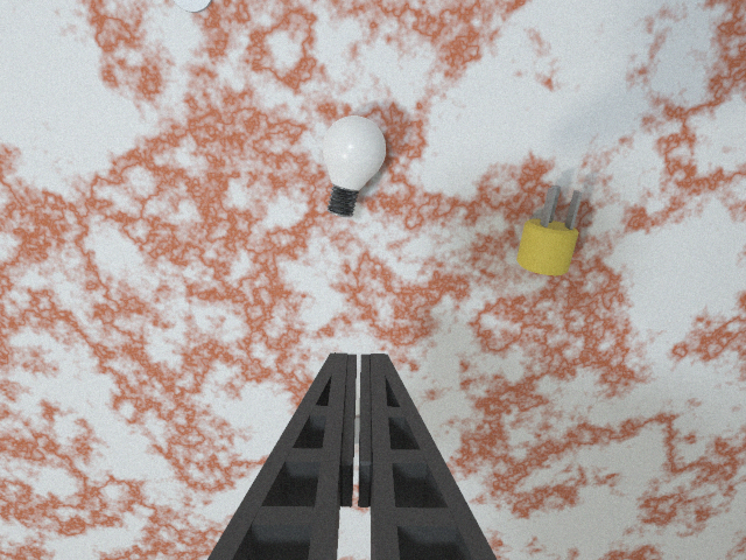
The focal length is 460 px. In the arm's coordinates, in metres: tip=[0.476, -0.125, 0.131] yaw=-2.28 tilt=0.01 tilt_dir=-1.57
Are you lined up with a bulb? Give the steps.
Bulb: pixel (351, 160)
Going straight down, the gripper lands at: (360, 234)
Offset right in the picture ≈ -0.005 m
Offset up in the picture ≈ 0.042 m
Picture right, in the arm's axes = (cos(yaw), sin(yaw)) = (cos(-2.28), sin(-2.28)) = (-0.651, -0.759)
Picture up, in the arm's axes = (-sin(yaw), cos(yaw)) = (0.759, -0.651)
Move = offset right × picture right + offset up × picture up = -0.005 × (-0.651, -0.759) + 0.042 × (0.759, -0.651) = (0.035, -0.024) m
New position = tip + move = (0.476, -0.125) + (0.035, -0.024) = (0.511, -0.149) m
Length of the move = √(0.035² + (-0.024)²) = 0.042 m
Lined up (within 0.02 m)? 0.042 ≥ 0.02, so no
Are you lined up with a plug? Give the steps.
Plug: pixel (549, 239)
Going straight down, the gripper lands at: (360, 234)
Offset right in the picture ≈ 0.091 m
Offset up in the picture ≈ 0.007 m
Picture right, in the arm's axes = (cos(yaw), sin(yaw)) = (cos(-2.28), sin(-2.28)) = (-0.651, -0.759)
Picture up, in the arm's axes = (-sin(yaw), cos(yaw)) = (0.759, -0.651)
Move = offset right × picture right + offset up × picture up = 0.091 × (-0.651, -0.759) + 0.007 × (0.759, -0.651) = (-0.054, -0.074) m
New position = tip + move = (0.476, -0.125) + (-0.054, -0.074) = (0.422, -0.199) m
Length of the move = √((-0.054)² + (-0.074)²) = 0.092 m
Lined up (within 0.02 m)? 0.092 ≥ 0.02, so no
